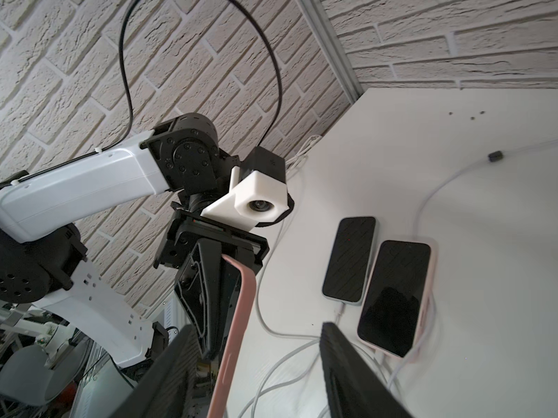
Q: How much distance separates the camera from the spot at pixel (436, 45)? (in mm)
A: Around 470 millimetres
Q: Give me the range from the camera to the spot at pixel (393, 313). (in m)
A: Around 0.337 metres
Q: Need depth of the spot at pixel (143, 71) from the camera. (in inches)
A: Around 20.5 inches
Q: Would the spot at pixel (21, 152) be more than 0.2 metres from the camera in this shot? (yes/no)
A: Yes
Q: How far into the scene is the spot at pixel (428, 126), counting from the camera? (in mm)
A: Around 497 millimetres
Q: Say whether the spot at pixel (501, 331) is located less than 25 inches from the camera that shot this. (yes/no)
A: Yes
